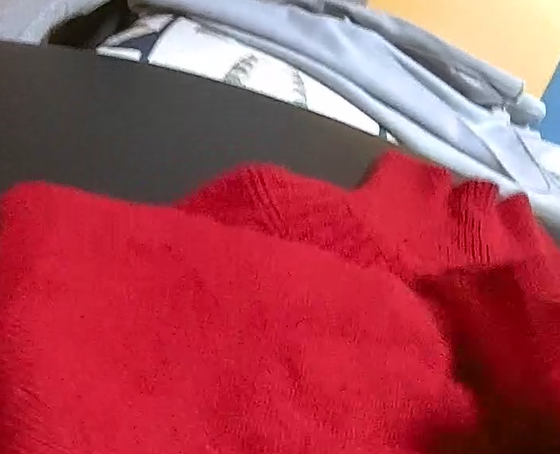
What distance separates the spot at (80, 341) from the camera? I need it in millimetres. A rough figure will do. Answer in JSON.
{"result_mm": 136}
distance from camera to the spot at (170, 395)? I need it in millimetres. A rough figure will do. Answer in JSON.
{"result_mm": 139}
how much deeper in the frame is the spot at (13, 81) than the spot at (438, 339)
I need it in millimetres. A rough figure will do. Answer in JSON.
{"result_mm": 106}
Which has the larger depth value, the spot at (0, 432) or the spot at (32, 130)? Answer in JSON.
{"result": "spot at (32, 130)"}
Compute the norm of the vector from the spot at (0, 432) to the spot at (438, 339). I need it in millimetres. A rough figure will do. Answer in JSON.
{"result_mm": 170}
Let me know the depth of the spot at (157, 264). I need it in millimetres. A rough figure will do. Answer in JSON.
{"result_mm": 172}
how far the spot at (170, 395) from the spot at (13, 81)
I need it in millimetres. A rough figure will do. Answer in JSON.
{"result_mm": 278}
